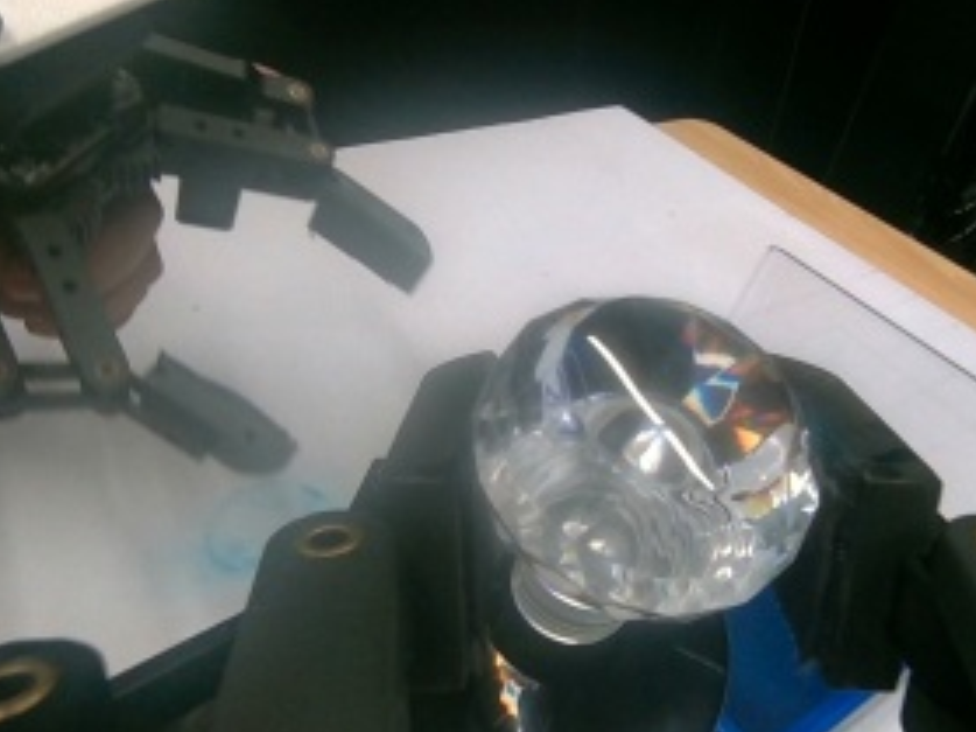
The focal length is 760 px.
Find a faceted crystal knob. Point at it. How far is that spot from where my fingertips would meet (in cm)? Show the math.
Where the fingertips would meet: at (622, 440), depth: about 11.2 cm
Faceted crystal knob: at (638, 436), depth: about 8.2 cm
Forward = object depth - fingertip depth = 8.2 - 11.2 = -3.0 cm
Right of the fingertips: about -0.1 cm
Down from the fingertips: about -0.2 cm
Distance = sqrt(forward^2 + right^2 + down^2) = sqrt((-3.0)^2 + (-0.1)^2 + (-0.2)^2) = 3.0 cm
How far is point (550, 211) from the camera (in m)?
0.487
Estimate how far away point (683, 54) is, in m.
1.391
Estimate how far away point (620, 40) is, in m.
1.292
